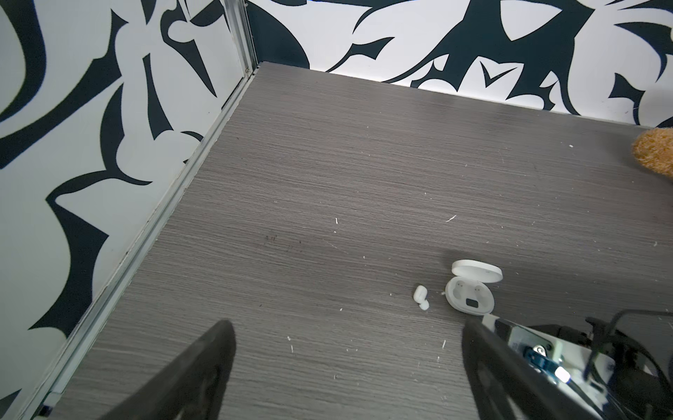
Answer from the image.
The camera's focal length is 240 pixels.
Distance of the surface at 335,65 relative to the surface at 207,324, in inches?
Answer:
Around 22.7 in.
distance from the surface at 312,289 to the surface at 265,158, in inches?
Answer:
Around 9.4 in, point to point.
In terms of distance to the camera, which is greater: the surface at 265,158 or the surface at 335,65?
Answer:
The surface at 335,65 lies farther out.
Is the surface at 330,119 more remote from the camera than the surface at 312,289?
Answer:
Yes.
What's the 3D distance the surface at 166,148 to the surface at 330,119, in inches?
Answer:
It's about 12.0 in.
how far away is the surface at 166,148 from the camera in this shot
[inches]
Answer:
The surface at 166,148 sits about 16.2 in away.
